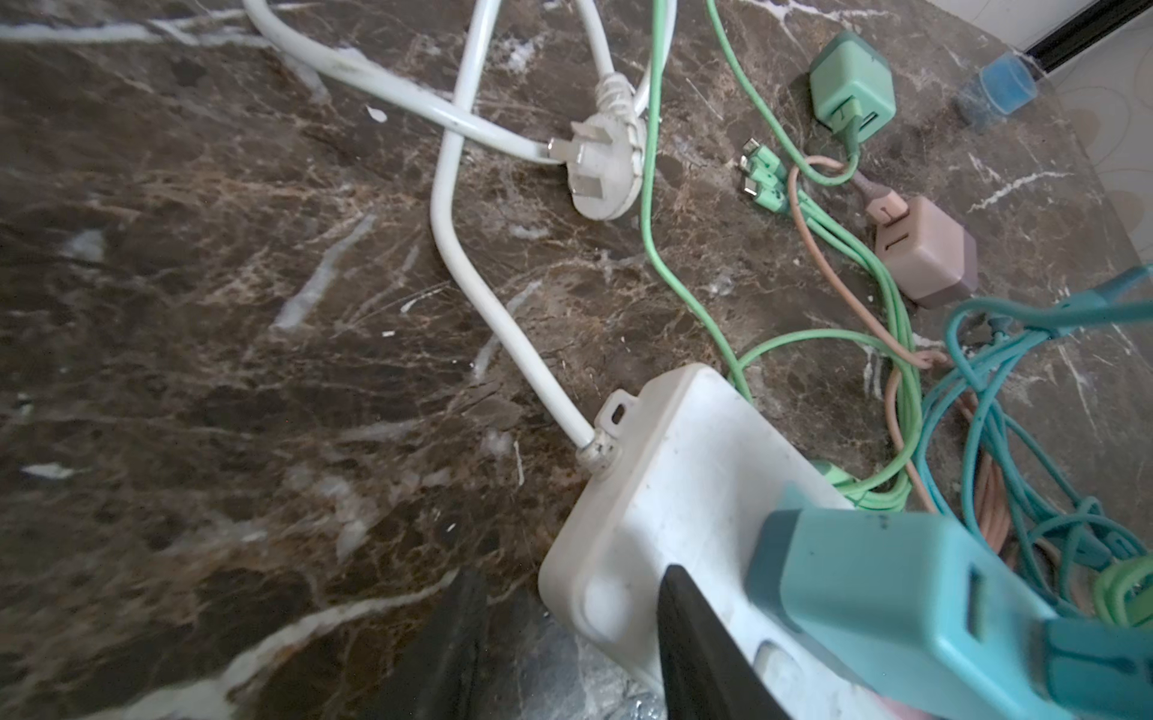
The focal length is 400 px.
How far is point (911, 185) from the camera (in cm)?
27.5
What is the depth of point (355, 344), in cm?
11.5
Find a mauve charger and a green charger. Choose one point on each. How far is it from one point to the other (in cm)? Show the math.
Mauve charger: pixel (926, 255), depth: about 21.0 cm
Green charger: pixel (852, 86), depth: about 22.5 cm
Gap across the image: about 9.6 cm
Depth gap = 22.5 - 21.0 = 1.5 cm
Straight-line distance = sqrt(gap across the image^2 + depth gap^2) = sqrt(9.6^2 + 1.5^2) = 9.7 cm
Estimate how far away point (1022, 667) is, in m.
0.074
